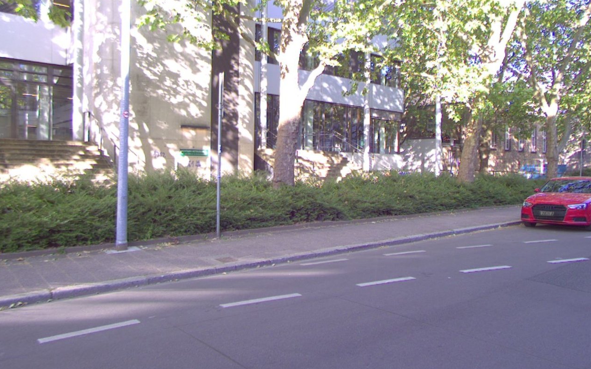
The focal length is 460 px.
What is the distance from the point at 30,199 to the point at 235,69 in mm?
12404

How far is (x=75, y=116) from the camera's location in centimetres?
1589

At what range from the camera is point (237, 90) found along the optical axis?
62.9 feet

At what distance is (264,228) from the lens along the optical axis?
1018 centimetres

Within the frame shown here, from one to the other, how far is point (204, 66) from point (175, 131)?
2809mm

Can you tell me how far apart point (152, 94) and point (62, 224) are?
9941 millimetres

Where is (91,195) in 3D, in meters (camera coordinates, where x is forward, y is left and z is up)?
(9.04, 4.04, -0.22)

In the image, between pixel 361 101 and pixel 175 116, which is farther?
pixel 361 101

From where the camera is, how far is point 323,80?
29154 millimetres

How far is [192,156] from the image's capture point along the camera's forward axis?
1789 centimetres

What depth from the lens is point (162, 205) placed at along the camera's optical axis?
29.7 feet

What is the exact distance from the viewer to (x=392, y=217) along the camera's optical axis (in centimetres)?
1323

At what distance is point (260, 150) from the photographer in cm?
2093

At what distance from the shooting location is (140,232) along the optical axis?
8534 mm

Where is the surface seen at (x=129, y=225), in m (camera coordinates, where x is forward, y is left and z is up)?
(8.23, 2.97, -0.70)

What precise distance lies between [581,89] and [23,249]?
26804 mm

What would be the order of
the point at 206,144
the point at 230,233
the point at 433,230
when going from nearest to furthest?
the point at 230,233
the point at 433,230
the point at 206,144

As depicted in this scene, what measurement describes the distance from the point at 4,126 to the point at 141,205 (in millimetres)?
16363

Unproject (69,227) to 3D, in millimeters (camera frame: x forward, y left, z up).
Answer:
(7670, 3806, -699)

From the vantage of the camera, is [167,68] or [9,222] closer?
[9,222]

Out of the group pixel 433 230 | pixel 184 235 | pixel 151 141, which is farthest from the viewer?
pixel 151 141

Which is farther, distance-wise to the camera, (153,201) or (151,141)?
(151,141)

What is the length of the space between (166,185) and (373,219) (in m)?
5.98
